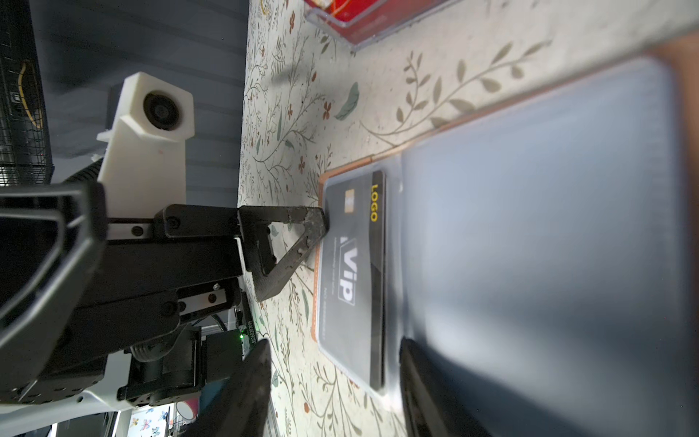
Give the depth of the surface at x=62, y=195 relative to the camera.
a: 1.7 inches
b: 2.6 inches
b
Tell me the distance from the viewpoint to the surface at x=509, y=237.
a: 1.3 inches
b: 2.5 inches
b
How far is the surface at x=62, y=195 to the surface at x=509, y=237?
a: 4.6 inches
b: 2.3 inches
c: 9.2 inches
a
which one is more distant the surface at x=384, y=106 or the surface at x=428, y=172
a: the surface at x=428, y=172
b: the surface at x=384, y=106
b
So how far is the surface at x=494, y=64 from the surface at x=384, y=106?
a: 0.9 inches
b: 2.0 inches
c: 1.3 inches
b
Looking at this photo, what's the depth of the surface at x=494, y=64?
a: 2.9 inches
b: 4.4 inches
a
